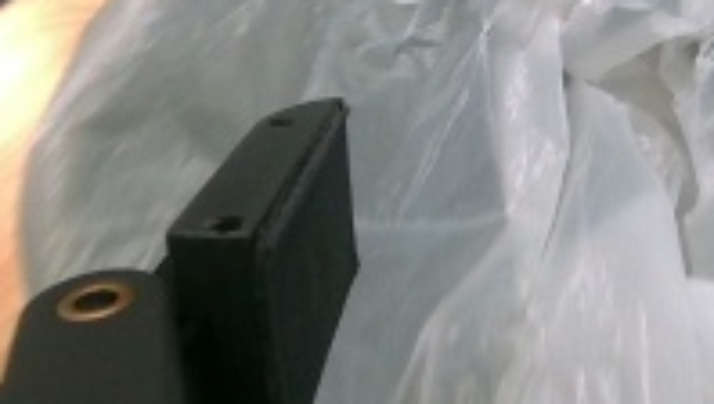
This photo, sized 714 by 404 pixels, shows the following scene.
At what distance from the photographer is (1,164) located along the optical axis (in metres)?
0.411

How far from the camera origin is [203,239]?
8.0cm

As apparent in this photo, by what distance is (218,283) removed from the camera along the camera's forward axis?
0.080 meters

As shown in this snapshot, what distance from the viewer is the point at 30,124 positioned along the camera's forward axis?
42.4 centimetres

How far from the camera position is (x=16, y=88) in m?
0.439

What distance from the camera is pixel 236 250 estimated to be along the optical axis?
0.260 ft

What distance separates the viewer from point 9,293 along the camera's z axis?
0.369m
